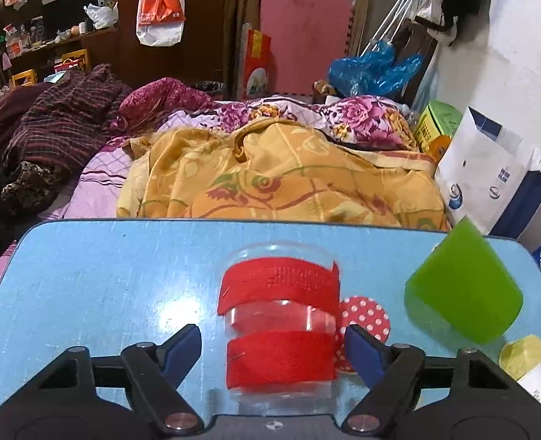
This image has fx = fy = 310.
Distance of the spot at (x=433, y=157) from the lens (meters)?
Approximately 0.816 m.
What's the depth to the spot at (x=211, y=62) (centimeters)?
Roughly 190.9 cm.
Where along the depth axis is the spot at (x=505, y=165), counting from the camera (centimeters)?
Estimated at 49.4 cm.
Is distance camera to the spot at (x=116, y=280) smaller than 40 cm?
yes
